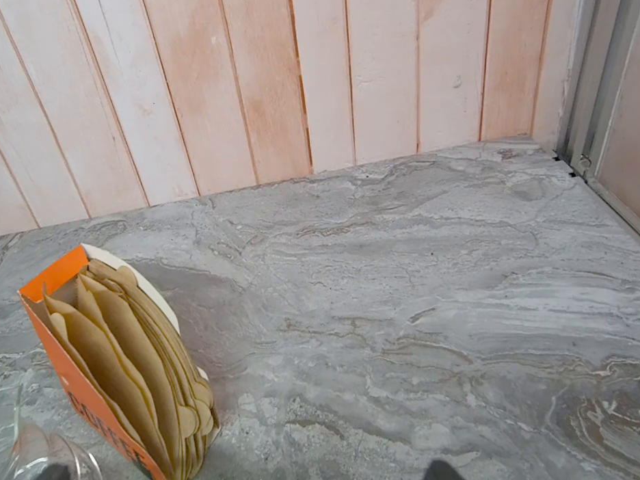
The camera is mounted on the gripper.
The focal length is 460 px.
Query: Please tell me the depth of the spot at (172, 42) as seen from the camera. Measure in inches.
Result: 17.3
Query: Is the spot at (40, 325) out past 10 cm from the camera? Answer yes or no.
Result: yes
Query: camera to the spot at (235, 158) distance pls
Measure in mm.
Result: 520
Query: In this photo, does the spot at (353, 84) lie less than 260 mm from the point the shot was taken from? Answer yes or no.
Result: no
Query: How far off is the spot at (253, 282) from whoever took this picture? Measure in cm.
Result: 42.2
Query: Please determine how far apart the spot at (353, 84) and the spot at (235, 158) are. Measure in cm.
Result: 15.0
